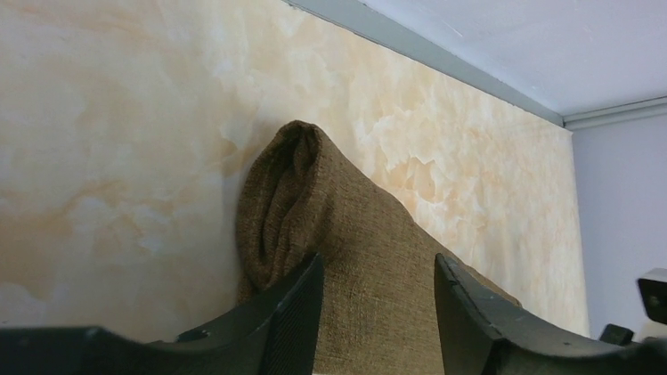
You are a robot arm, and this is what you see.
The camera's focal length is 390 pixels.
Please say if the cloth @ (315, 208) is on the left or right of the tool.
left
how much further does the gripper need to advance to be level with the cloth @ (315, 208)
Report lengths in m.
About 0.013 m.
